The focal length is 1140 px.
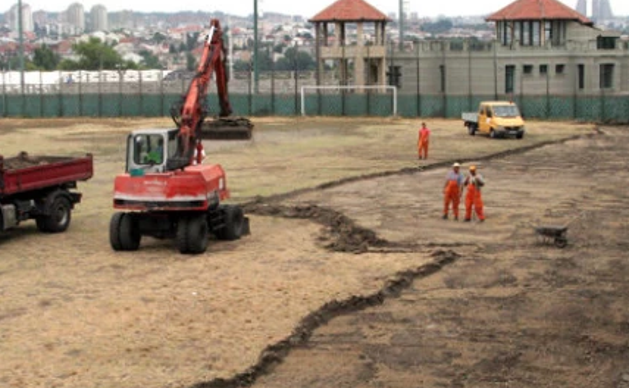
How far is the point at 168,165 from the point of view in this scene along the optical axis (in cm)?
2478

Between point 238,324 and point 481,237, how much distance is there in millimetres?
9868

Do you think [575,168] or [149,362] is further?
[575,168]

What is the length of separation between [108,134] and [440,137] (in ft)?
57.8

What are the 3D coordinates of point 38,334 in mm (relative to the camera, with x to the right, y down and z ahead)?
(-4137, 2106, 16993)

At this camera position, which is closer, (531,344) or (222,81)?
(531,344)

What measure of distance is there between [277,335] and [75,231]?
11.7 m

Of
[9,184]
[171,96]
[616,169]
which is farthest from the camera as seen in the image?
[171,96]

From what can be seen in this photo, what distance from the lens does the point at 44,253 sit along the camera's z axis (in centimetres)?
2424

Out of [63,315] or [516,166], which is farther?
[516,166]

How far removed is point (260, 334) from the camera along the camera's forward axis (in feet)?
55.3

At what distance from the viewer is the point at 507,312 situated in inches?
729

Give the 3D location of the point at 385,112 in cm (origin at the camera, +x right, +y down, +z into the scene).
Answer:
(465, -532, 7432)

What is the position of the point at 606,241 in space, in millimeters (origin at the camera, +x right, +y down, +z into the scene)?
(6539, 1071, 25428)

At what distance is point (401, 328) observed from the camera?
17397mm

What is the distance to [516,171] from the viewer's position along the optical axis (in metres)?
41.2

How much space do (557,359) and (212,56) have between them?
16.8 metres

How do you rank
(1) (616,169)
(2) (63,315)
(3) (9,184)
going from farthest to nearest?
(1) (616,169)
(3) (9,184)
(2) (63,315)

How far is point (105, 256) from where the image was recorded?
23.8 metres

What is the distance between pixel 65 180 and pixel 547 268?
39.0ft

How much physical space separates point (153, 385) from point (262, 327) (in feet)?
10.7

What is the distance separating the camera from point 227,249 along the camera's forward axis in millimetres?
24461

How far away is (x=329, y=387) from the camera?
14346mm
